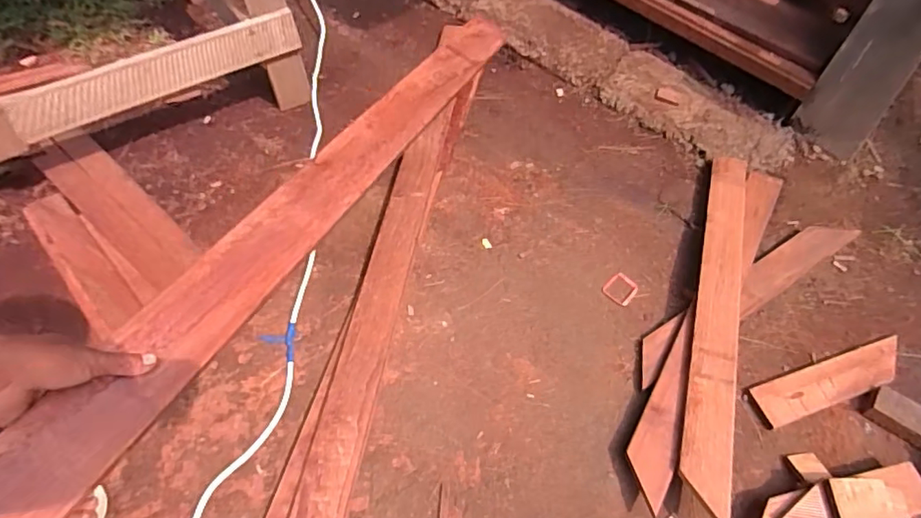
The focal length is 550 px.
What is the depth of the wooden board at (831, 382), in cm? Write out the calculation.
Opposite edges: (757, 410), (897, 358)
Actual size ≈ 30.8 cm
Size in the image = √((897 − 757)² + (410 − 358)²) = 149 px
Distance = focal length × actual size / size in the image = 550 × 30.8 / 149 = 113.7 cm
